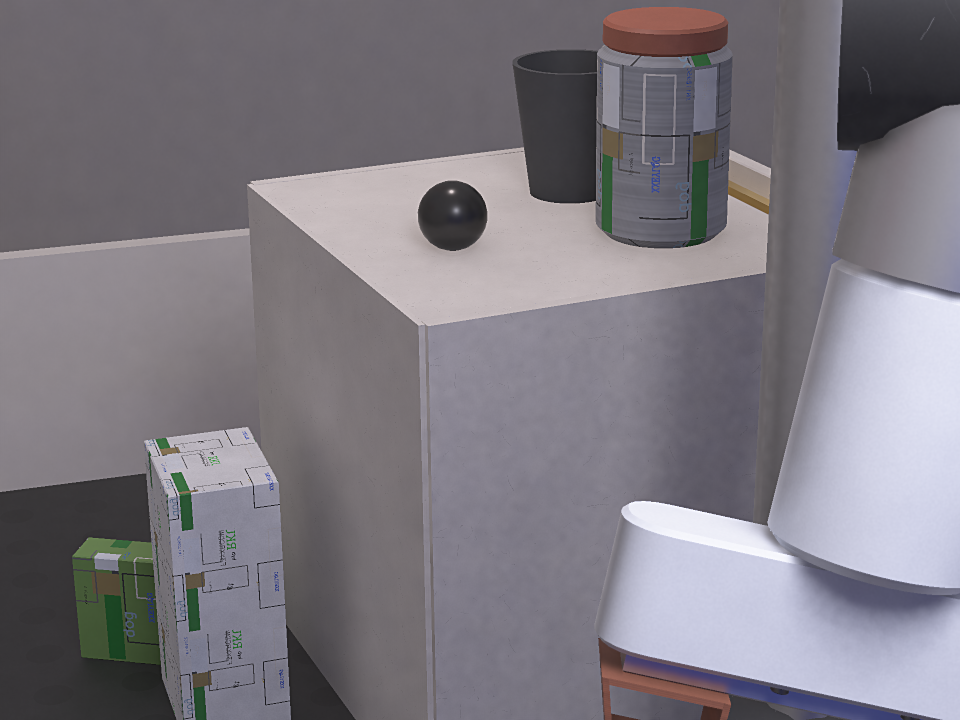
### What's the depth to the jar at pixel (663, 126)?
about 111.3cm

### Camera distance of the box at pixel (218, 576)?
about 118.0cm

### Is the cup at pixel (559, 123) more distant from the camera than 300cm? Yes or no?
no

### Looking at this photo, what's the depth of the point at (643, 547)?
about 50.3cm

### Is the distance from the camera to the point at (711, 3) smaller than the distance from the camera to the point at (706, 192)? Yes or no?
no

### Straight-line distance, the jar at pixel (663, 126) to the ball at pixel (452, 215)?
about 12.7cm

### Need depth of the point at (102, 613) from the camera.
about 130.0cm

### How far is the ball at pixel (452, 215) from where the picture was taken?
about 112.1cm

